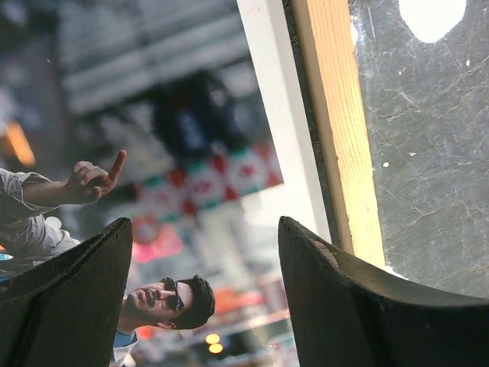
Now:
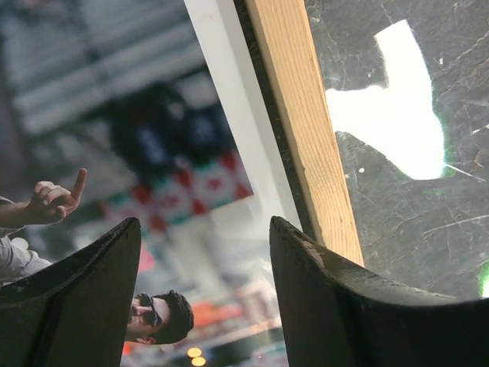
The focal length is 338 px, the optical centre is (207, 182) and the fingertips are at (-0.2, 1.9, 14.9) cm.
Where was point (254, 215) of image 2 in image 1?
[282, 204]
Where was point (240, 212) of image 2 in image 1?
[270, 200]
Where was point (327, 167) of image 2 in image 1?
[359, 158]
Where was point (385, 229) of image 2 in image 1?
[403, 223]
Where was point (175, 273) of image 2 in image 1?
[201, 258]
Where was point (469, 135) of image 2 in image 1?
out of view
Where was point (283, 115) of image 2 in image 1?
[318, 107]
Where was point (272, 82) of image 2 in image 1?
[311, 75]
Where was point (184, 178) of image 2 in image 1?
[219, 163]
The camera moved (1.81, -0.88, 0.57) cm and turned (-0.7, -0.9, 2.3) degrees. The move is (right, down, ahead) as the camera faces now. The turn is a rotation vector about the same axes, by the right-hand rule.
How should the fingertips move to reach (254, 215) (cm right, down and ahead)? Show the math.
Match in image 1: (282, 204)
Lens distortion: small
Corrected for the turn = (282, 204) rotated by (0.7, 0.9, -2.3) degrees = (288, 197)
Disparity in x = 288 − 254 = 34 px
Pixels from centre = 288 − 207 = 81 px
Depth = (focal length × move right − pixels from centre × move ahead) / disparity = (338 × 1.81 − 81 × 0.57) / 34 = (611.78 − 46.17) / 34 = 565.61 / 34 = 16.6 cm
Right of the camera = (x − centre x) × depth / focal length = (254 − 207) × 16.6 / 338 = 2.3 cm
Down from the camera = (y − centre y) × depth / focal length = (215 − 182) × 16.6 / 338 = 1.6 cm
From the fingertips = (right, down, depth) − fingertips = (2.3, 1.6, 16.6) − (-0.2, 1.9, 14.9) = (2.5, -0.3, 1.7) cm
Between the fingers? maybe
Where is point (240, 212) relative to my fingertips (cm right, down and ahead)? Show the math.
Match in image 1: (270, 200)
Lens distortion: small
Corrected for the turn = (270, 200) rotated by (0.7, 0.9, -2.3) degrees = (276, 193)
Disparity in x = 276 − 240 = 36 px
Pixels from centre = 276 − 207 = 69 px
Depth = (focal length × move right − pixels from centre × move ahead) / disparity = (338 × 1.81 − 69 × 0.57) / 36 = (611.78 − 39.33) / 36 = 572.45 / 36 = 15.9 cm
Right of the camera = (x − centre x) × depth / focal length = (240 − 207) × 15.9 / 338 = 1.6 cm
Down from the camera = (y − centre y) × depth / focal length = (212 − 182) × 15.9 / 338 = 1.4 cm
From the fingertips = (right, down, depth) − fingertips = (1.6, 1.4, 15.9) − (-0.2, 1.9, 14.9) = (1.8, -0.5, 1.0) cm
Between the fingers? maybe
